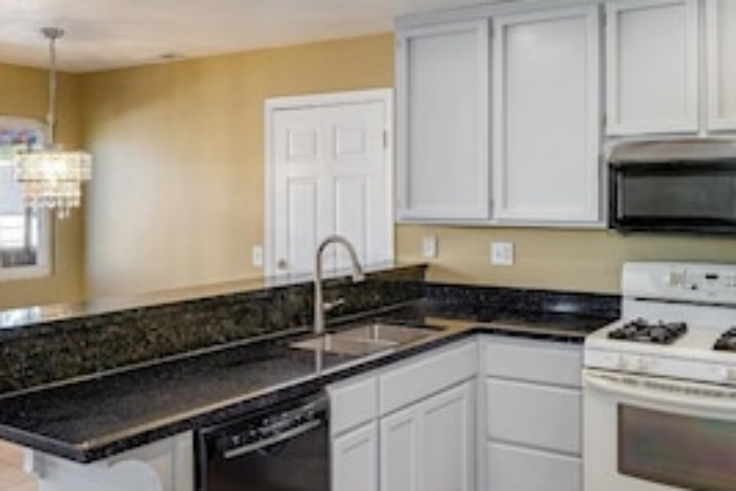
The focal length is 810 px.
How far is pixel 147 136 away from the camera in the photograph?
588 centimetres

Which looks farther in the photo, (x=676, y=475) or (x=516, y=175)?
(x=516, y=175)

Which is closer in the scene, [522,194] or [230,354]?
[230,354]

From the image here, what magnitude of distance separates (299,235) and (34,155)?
1700mm

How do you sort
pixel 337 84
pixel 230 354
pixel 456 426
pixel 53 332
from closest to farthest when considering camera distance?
pixel 53 332, pixel 230 354, pixel 456 426, pixel 337 84

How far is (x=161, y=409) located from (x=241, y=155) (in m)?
3.27

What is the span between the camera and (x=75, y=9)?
13.3ft

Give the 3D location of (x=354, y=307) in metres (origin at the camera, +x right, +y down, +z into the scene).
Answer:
(-0.08, 0.29, 3.99)

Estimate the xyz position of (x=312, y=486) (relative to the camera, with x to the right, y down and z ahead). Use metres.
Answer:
(-0.19, 0.79, 2.75)

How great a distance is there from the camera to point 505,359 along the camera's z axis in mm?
3795

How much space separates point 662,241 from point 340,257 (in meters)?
1.97

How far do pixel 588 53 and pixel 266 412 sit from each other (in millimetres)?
2376

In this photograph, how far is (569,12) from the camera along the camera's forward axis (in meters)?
3.89

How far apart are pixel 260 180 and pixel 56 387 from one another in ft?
9.60

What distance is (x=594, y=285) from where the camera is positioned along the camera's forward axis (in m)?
4.19

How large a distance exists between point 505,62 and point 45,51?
3081 millimetres

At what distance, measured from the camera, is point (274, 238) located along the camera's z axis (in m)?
5.28

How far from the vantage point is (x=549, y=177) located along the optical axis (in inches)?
159

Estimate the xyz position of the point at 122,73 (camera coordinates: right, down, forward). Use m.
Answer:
(-1.86, -1.31, 5.97)

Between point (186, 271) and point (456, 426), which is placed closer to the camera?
point (456, 426)

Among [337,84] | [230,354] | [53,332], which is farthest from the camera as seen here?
[337,84]

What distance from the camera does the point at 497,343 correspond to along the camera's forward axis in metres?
3.82

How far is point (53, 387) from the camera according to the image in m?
2.55
